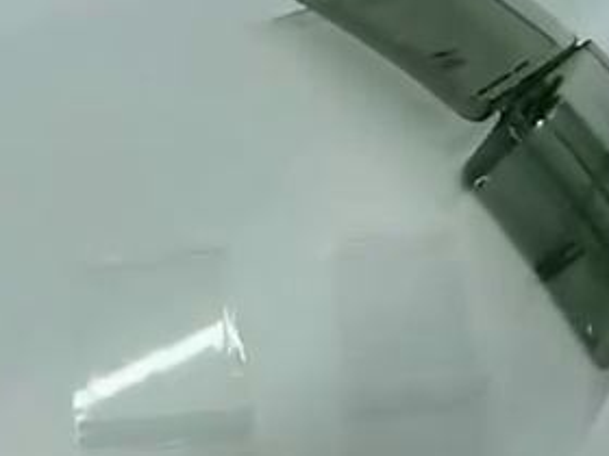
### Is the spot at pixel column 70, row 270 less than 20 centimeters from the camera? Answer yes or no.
yes

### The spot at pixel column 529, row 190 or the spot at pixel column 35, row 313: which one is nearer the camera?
the spot at pixel column 35, row 313

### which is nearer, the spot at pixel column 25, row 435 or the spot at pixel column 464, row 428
the spot at pixel column 25, row 435

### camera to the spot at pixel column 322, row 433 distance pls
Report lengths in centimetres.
12.8 centimeters

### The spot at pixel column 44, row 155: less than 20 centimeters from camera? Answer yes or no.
yes

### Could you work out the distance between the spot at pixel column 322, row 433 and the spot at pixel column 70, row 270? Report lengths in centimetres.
9.4 centimeters

